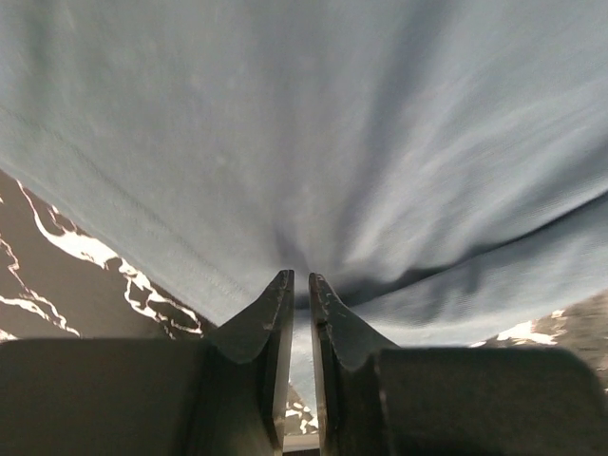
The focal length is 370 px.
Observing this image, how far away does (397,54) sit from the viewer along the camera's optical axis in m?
0.111

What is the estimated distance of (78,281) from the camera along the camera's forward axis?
0.171 m

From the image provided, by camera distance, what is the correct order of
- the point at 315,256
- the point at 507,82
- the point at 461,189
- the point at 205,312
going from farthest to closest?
the point at 205,312, the point at 315,256, the point at 461,189, the point at 507,82

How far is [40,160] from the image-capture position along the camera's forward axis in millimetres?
134

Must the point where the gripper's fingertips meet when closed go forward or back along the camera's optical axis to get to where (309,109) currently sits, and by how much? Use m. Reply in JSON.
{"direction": "back", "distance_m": 0.028}

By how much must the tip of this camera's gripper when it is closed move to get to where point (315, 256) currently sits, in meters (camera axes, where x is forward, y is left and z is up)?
(0.008, -0.006, 0.009)

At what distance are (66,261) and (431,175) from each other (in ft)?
0.524

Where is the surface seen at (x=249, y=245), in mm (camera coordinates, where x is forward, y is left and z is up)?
(155, 23, -6)

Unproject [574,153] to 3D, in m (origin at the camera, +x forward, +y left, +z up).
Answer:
(0.128, -0.094, 0.027)

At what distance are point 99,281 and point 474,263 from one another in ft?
0.545

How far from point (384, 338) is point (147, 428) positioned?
5.7 centimetres

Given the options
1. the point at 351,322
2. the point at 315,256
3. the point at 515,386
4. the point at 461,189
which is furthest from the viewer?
the point at 315,256

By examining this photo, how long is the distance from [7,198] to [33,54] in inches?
2.47

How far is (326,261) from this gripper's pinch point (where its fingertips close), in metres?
0.016

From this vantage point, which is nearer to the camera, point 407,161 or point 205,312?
point 407,161

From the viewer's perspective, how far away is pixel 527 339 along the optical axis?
0.189 meters

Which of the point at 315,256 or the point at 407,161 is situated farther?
the point at 315,256

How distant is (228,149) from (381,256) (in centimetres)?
7.5

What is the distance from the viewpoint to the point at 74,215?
14.7cm

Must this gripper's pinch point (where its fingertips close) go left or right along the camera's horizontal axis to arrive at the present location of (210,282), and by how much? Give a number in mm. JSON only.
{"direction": "left", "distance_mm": 41}

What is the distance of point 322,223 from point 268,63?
0.062m

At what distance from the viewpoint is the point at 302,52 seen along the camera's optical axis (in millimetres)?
112

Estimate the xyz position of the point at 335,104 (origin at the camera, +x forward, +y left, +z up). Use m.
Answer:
(0.120, -0.010, 0.041)

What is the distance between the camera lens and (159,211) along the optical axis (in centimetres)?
14.7

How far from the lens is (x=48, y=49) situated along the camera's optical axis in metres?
0.113

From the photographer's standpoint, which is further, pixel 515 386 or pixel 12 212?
pixel 12 212

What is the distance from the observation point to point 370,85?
0.117m
